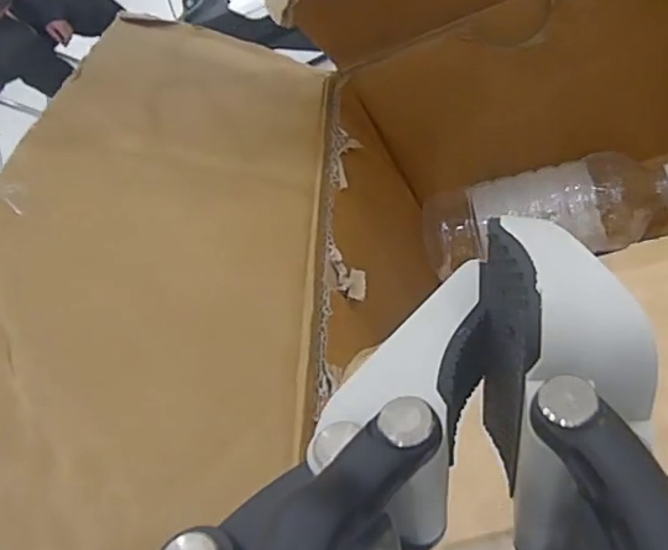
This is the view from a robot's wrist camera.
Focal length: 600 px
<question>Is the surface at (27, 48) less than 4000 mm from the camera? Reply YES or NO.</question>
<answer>YES</answer>
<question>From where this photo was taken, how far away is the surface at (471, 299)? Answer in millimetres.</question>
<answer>113 mm</answer>
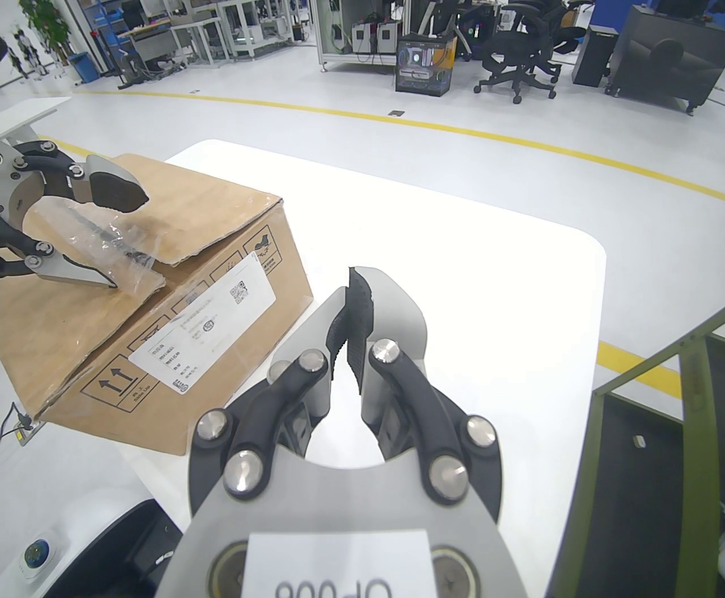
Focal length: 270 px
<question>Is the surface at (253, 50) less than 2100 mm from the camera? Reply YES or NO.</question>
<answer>NO</answer>
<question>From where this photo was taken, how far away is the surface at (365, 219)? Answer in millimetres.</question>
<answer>484 mm</answer>
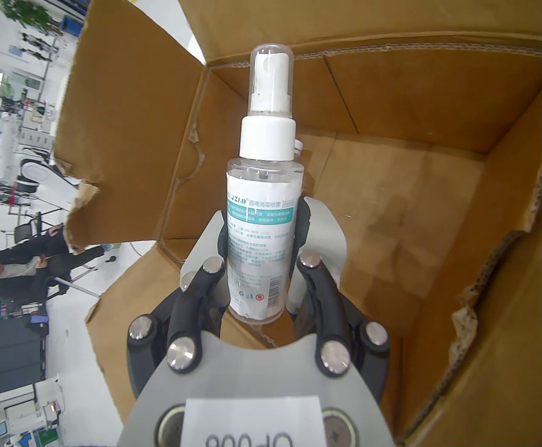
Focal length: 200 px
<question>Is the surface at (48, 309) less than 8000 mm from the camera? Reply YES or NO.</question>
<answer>YES</answer>
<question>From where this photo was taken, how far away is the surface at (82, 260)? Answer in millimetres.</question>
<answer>1846 mm</answer>
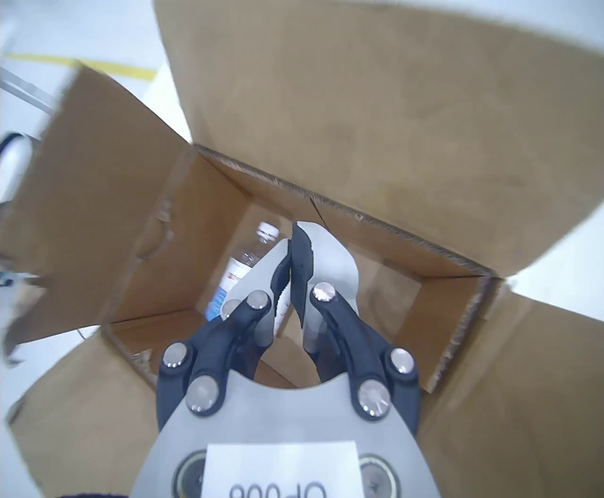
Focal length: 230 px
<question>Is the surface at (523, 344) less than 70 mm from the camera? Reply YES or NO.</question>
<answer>NO</answer>
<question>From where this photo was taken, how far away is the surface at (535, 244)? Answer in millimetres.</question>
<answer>114 mm</answer>
